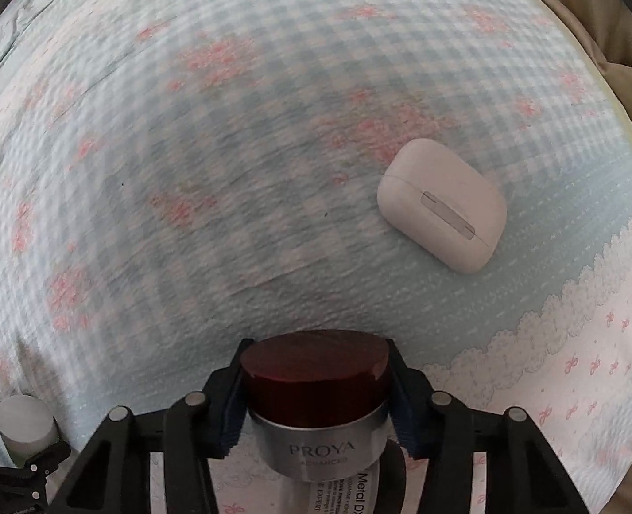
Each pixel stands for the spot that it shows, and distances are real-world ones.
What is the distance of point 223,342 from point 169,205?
6.4cm

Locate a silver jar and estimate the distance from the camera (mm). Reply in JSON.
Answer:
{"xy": [322, 445], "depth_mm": 68}

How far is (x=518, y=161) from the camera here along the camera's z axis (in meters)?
0.102

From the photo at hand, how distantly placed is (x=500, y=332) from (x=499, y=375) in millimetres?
21

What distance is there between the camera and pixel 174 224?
10.6 centimetres

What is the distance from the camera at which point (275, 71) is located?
0.108 m

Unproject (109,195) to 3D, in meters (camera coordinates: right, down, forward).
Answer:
(-0.106, -0.033, 0.108)

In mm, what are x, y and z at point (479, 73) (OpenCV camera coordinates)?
(90, -104, 105)

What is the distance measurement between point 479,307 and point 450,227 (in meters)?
0.037

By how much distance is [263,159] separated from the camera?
0.348 ft

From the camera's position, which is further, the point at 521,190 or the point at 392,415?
the point at 521,190

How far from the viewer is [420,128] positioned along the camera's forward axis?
4.13 inches

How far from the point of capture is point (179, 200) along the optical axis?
0.106 meters

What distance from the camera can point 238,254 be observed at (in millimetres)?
104

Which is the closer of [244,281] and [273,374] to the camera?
[273,374]

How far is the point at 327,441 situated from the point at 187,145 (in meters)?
0.130

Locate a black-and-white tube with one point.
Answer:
(359, 502)

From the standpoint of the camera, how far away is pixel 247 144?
0.107 metres
